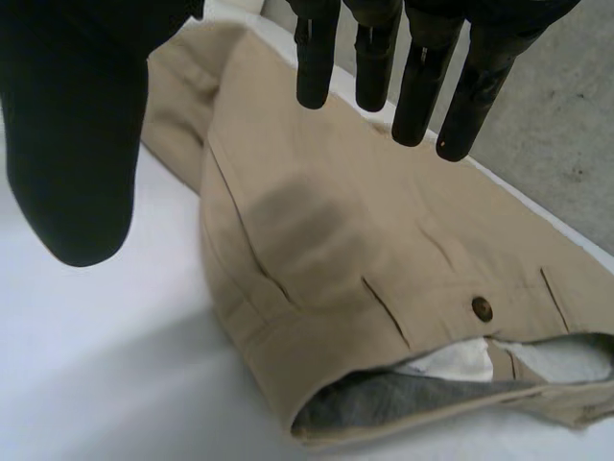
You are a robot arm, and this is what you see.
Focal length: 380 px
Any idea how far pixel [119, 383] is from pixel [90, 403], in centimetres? About 1.2 cm.
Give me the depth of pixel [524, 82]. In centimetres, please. About 62.8 cm.
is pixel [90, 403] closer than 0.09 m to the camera No.
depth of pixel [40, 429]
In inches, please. About 5.4 in.
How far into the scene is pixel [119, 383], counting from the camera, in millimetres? About 157 mm.
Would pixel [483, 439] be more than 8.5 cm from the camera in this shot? Yes.
